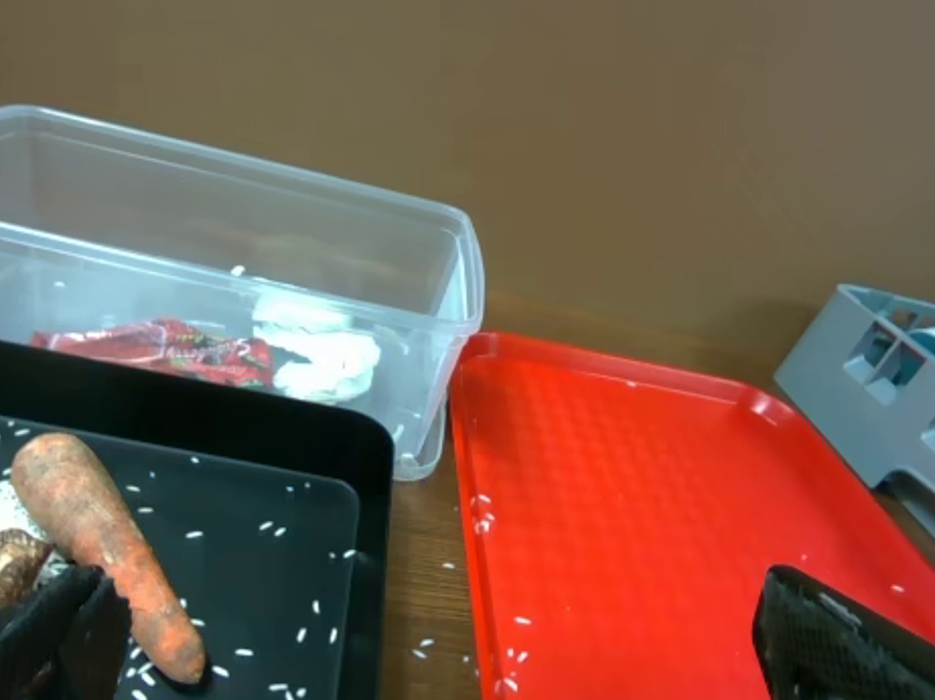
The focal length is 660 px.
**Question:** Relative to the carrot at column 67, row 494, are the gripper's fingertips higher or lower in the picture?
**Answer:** Lower.

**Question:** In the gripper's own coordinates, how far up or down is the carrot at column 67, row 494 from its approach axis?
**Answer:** 91 mm down.

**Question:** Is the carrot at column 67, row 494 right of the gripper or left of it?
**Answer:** Left.

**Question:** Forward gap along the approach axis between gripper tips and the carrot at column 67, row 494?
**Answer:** Approximately 146 mm.

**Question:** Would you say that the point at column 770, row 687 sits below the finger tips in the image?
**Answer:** Yes.

